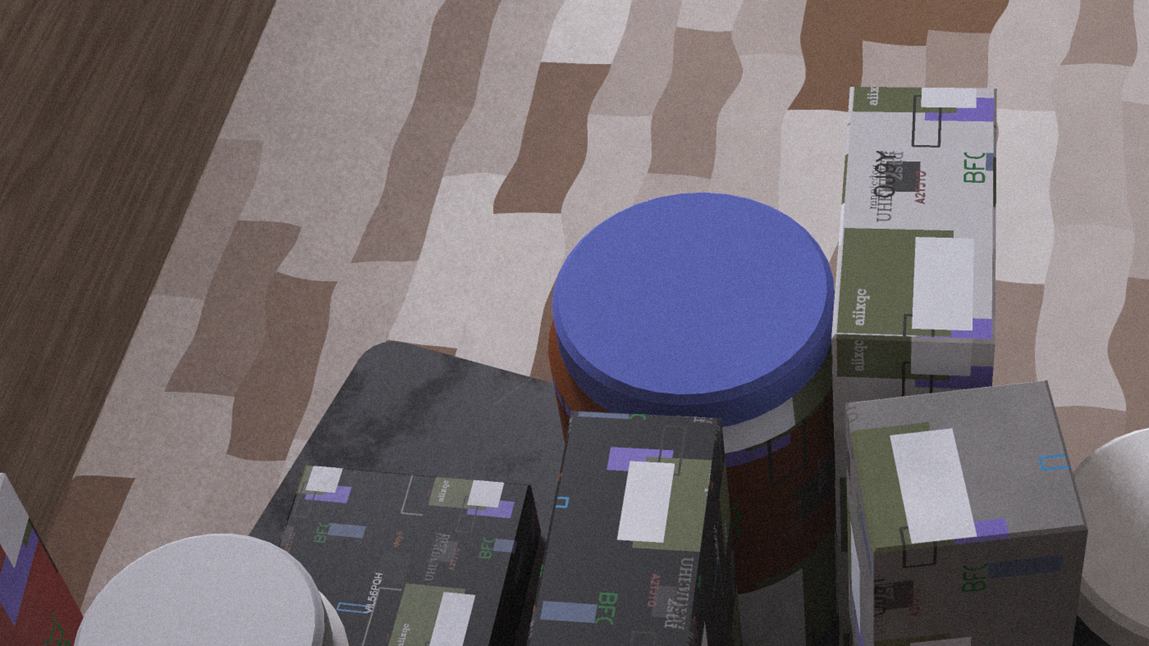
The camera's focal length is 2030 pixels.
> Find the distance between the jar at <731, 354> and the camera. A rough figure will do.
535 mm
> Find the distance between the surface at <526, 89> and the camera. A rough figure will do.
820 mm
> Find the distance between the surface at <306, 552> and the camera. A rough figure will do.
648 mm
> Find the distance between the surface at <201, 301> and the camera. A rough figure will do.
764 mm
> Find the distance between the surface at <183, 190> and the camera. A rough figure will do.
1522 mm
